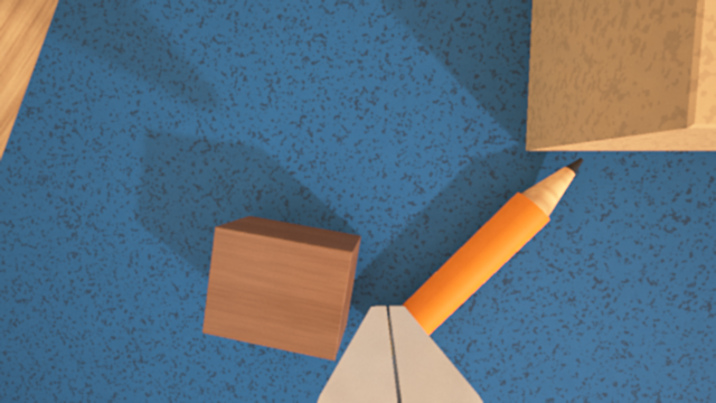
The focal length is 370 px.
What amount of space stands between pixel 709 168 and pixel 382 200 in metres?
0.143

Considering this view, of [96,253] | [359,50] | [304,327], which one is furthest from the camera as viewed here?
[96,253]

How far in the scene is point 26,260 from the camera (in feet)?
0.657

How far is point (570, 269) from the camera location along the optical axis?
0.171 metres

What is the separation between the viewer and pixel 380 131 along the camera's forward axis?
17.5 cm

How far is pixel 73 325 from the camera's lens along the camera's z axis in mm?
201

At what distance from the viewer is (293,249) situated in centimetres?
14.7

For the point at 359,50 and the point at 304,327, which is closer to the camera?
the point at 304,327

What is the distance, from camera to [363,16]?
17.1cm

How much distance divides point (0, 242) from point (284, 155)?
0.166 m

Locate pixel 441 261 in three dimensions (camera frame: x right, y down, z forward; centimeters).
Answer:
(4.0, 2.9, 17.7)

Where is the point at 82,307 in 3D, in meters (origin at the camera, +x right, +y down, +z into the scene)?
(-0.148, 0.057, 0.199)

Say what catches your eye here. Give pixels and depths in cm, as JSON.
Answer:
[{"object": "block", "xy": [281, 286], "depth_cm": 14.9}, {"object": "marker", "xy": [488, 250], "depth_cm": 15.7}]

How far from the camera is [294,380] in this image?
19.0 centimetres

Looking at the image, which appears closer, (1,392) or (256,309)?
(256,309)

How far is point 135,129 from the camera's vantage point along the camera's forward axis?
18.7 cm

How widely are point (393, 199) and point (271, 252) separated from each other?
63 mm

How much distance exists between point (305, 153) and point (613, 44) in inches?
4.90
